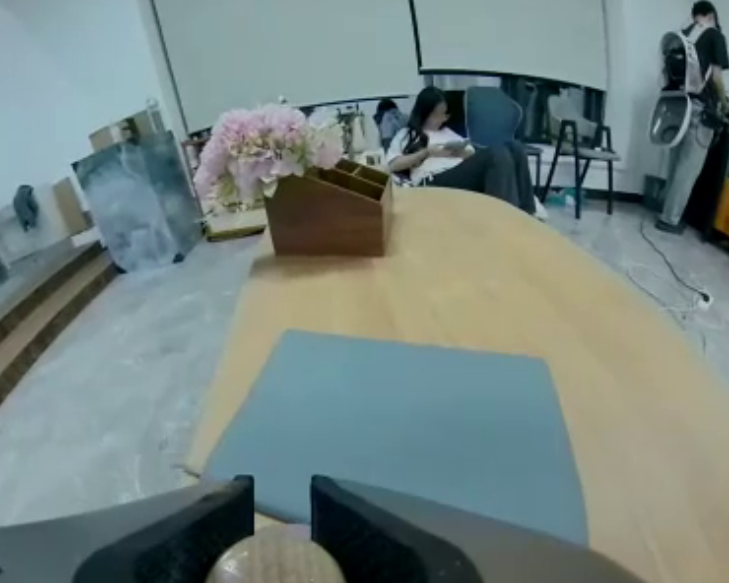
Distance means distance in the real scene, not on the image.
What's the distance between point [146, 142] and point [188, 306]?
approximately 1.07 m
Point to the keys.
keys not visible
Is there a grey mat in view?
yes
